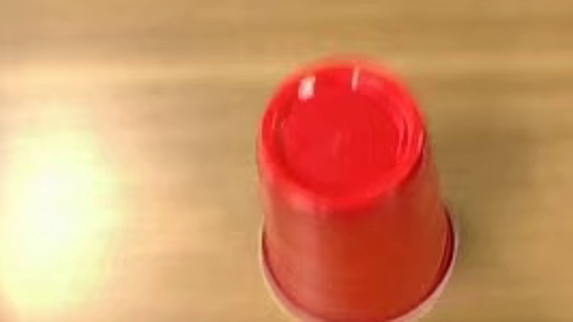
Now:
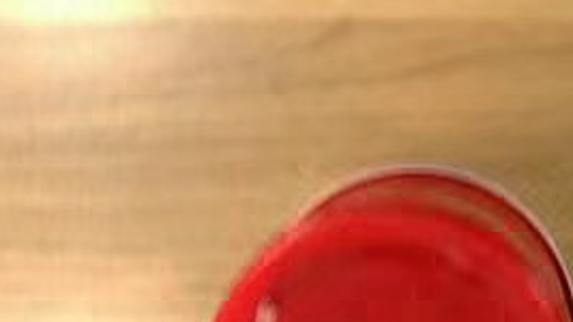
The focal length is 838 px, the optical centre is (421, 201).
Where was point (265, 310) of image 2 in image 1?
[293, 101]
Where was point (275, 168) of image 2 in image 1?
hidden
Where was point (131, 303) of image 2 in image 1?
[191, 233]
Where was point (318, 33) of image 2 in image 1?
hidden
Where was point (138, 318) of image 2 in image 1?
[195, 242]
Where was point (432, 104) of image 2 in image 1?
hidden
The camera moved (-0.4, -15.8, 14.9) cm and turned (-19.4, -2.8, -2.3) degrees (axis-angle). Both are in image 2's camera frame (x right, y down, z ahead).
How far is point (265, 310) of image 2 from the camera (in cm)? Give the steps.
Same point in image 1: (293, 101)
Lens distortion: small
With the camera's turn undone = (293, 101) rotated by (19.4, 2.8, 2.3) degrees = (334, -215)
Parallax in y = -215 - 310 = -525 px
Pixels from centre = -215 - 201 = -416 px
Depth = (focal length * move down - pixels from centre * move ahead) / parallax = (838 * (-15.8) - (-416) * 14.9) / (-525) = (-13240.4 - (-6198.4)) / (-525) = -7042 / (-525) = 13.4 cm
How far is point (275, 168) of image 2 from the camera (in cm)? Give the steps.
Same point in image 1: hidden, so can't triangulate
Estimated depth: about 25.2 cm
